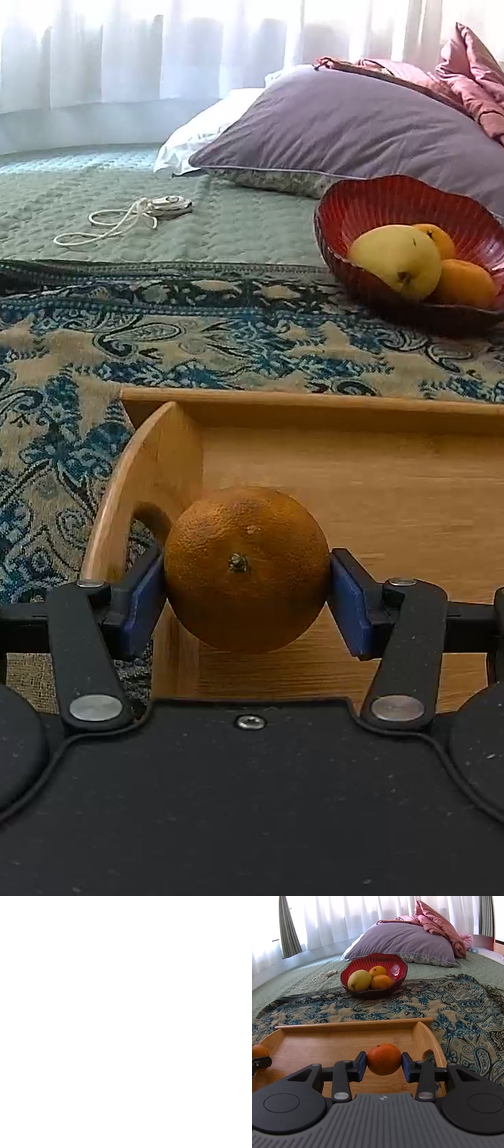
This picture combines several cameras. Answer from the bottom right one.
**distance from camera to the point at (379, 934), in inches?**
Its depth is about 29.9 inches.

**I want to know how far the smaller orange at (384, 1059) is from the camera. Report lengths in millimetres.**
119 millimetres, roughly.

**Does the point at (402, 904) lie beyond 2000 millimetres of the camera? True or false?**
false

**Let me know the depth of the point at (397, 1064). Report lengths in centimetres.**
Looks like 12.2 centimetres.

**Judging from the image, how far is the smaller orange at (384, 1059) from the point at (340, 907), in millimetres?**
~1608 millimetres

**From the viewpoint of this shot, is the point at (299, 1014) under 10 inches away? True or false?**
false

